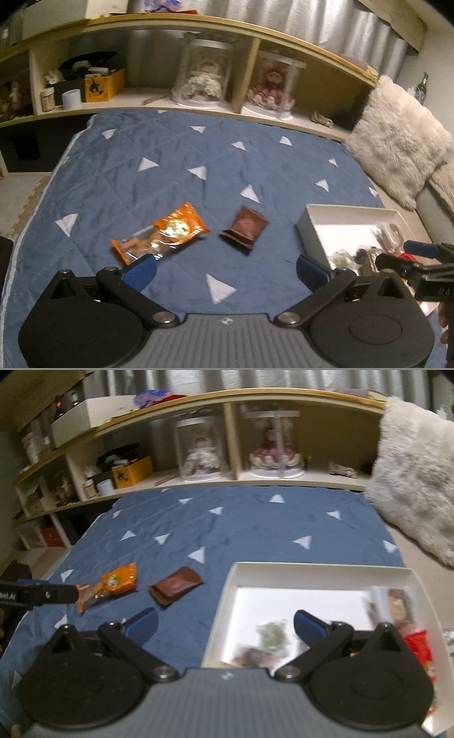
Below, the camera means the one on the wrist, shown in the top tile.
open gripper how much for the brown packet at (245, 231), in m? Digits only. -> 0.047
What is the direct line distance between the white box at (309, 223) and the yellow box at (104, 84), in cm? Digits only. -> 69.4
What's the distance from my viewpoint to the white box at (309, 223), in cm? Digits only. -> 33.7
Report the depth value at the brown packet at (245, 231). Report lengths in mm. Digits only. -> 325
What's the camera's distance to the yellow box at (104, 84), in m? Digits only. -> 0.506
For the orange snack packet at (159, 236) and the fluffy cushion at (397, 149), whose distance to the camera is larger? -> fluffy cushion
